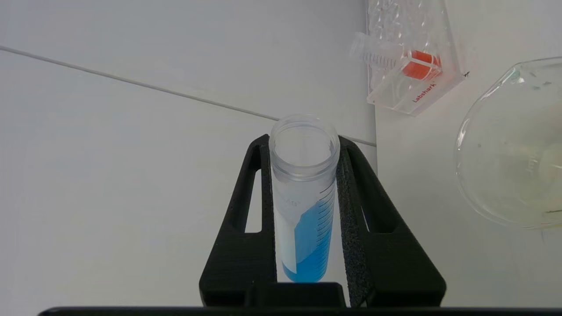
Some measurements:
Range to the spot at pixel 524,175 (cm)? 18
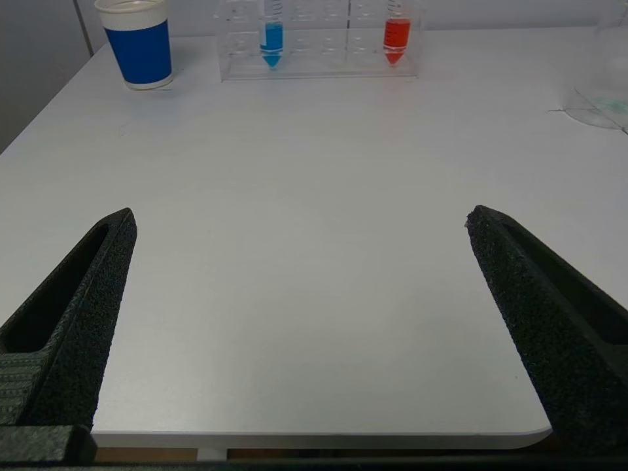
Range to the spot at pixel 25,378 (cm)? 6
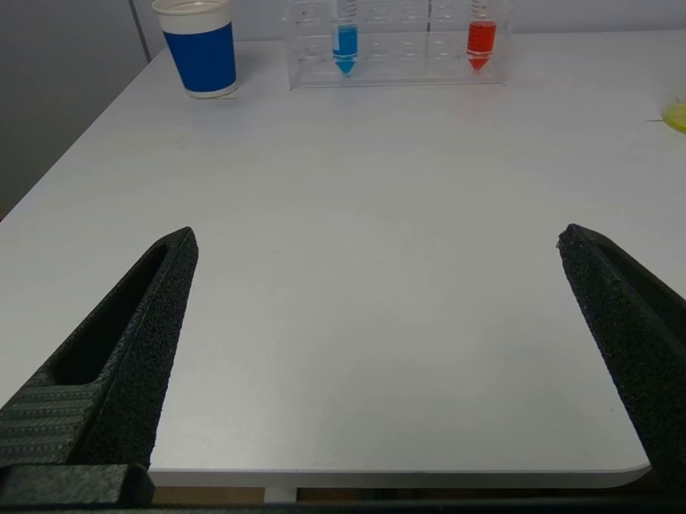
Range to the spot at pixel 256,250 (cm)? 32
